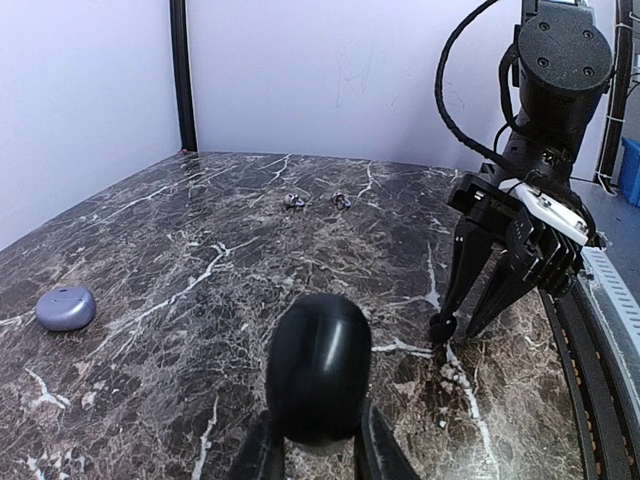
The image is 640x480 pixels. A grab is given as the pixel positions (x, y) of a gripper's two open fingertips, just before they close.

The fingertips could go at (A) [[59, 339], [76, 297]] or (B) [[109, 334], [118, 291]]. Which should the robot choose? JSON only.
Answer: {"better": "A", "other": "misses"}

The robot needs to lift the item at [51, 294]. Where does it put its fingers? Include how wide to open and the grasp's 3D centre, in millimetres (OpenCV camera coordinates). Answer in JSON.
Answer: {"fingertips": [[40, 337], [99, 298]], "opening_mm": 71, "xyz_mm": [-222, 70, 256]}

